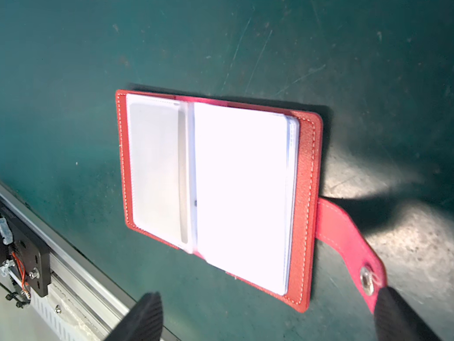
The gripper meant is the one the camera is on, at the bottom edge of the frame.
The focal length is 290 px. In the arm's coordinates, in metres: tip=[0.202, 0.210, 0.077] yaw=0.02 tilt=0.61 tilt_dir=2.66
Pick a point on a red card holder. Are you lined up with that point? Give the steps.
Red card holder: pixel (304, 220)
Where the gripper would land, going straight down: (324, 235)
Gap right in the image: about -0.011 m
Gap up in the image: about 0.006 m
Image right, in the arm's axes = (cos(yaw), sin(yaw)) = (cos(0.02), sin(0.02)) = (1.000, 0.020)
Image up, in the arm's axes = (-sin(yaw), cos(yaw)) = (-0.020, 1.000)
Move = gap right * image right + gap up * image up = -0.011 * (1.000, 0.020) + 0.006 * (-0.020, 1.000) = (-0.011, 0.006) m
Goal = tip + move = (0.202, 0.210) + (-0.011, 0.006) = (0.191, 0.216) m
Distance to move = sqrt((-0.011)^2 + 0.006^2) = 0.013 m
Lined up (within 0.02 m)? 0.013 < 0.02, so yes
